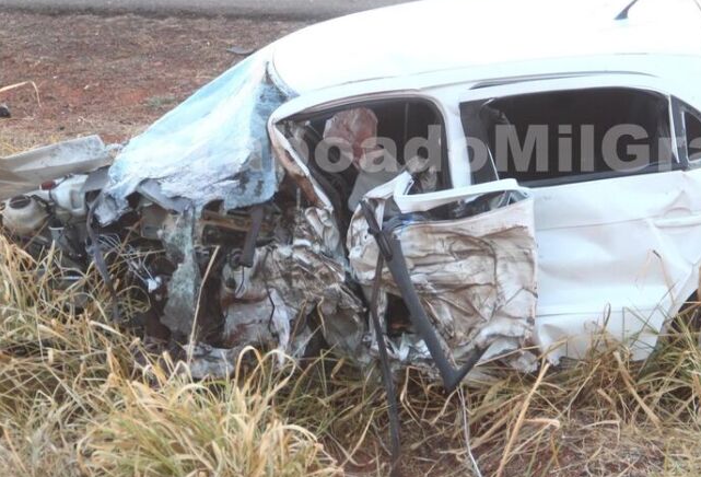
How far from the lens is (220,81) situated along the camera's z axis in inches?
232

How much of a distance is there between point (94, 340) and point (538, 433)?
1832 mm

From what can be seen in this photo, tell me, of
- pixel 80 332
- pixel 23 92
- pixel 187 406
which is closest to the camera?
pixel 187 406

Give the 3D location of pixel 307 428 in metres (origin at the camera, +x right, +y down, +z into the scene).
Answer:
(-0.17, 0.75, 5.01)

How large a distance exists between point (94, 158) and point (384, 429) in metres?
1.97

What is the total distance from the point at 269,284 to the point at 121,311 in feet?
2.34

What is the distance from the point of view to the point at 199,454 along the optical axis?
4.27 metres

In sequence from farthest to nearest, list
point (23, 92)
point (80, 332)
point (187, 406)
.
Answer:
point (23, 92) → point (80, 332) → point (187, 406)

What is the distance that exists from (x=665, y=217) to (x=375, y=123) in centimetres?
122

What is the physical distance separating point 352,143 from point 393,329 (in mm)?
779

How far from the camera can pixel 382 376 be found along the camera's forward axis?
196 inches

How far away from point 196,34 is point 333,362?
6.85 meters

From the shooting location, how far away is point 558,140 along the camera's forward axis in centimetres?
512

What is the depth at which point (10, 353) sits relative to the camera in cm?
527

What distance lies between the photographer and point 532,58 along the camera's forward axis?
4.97 m

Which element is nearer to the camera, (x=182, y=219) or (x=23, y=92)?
(x=182, y=219)

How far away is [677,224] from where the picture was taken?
192 inches

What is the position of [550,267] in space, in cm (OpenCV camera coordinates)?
(79, 11, 495)

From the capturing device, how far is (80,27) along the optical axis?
11867 mm

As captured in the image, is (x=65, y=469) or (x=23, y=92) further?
(x=23, y=92)

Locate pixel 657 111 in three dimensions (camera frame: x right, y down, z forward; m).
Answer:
(1.21, -0.50, 4.97)

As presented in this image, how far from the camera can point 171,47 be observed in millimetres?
11187
